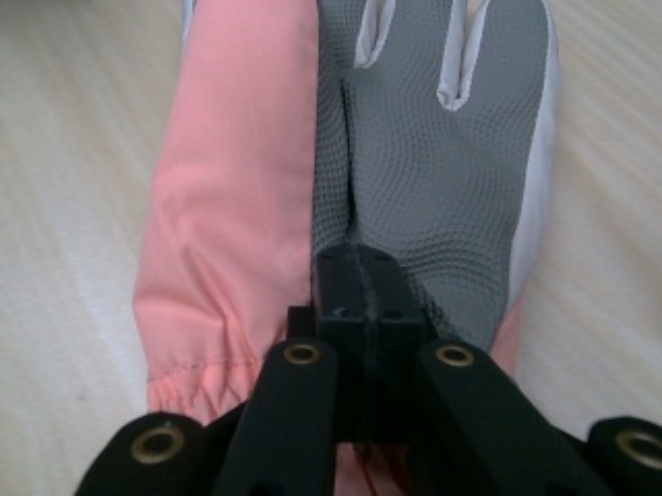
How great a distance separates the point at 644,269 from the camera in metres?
0.131

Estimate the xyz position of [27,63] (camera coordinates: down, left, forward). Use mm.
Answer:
(-74, 121, 172)

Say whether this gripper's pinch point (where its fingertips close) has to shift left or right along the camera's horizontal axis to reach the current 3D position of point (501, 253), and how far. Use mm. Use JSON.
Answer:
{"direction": "right", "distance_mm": 37}

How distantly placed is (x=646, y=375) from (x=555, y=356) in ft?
0.074

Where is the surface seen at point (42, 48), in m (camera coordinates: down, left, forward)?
(-0.081, 0.117, 0.174)

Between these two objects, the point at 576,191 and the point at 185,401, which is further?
the point at 576,191

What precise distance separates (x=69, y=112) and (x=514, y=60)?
0.156 metres

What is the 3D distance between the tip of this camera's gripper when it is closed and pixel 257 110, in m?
0.049

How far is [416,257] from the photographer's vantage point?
107 millimetres

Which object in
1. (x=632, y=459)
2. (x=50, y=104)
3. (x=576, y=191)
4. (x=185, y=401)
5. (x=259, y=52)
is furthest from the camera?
(x=50, y=104)

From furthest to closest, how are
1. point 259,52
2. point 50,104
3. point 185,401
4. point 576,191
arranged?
point 50,104, point 576,191, point 259,52, point 185,401

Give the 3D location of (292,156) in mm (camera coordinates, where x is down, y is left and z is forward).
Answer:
(-24, 10, 115)

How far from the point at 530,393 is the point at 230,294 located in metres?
0.082

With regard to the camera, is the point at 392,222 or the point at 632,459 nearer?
the point at 632,459

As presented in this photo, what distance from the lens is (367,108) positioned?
5.36 inches

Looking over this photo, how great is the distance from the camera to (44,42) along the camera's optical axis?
17.5cm

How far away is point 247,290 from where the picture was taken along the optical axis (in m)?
0.106

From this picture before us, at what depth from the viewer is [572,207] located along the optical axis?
0.139m

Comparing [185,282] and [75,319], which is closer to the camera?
[185,282]

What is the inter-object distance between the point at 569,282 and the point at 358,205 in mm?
65

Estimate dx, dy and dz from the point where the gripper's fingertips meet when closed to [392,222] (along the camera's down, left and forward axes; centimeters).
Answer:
(-1.5, -1.3, 0.1)

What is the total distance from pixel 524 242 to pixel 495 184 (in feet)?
0.058

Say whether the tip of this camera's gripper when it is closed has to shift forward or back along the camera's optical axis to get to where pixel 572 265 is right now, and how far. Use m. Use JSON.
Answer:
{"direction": "forward", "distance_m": 0.019}

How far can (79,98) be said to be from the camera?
0.535 feet

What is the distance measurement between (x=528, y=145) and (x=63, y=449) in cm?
15.1

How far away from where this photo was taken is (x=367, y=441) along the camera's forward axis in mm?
81

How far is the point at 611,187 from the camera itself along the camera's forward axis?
0.141 meters
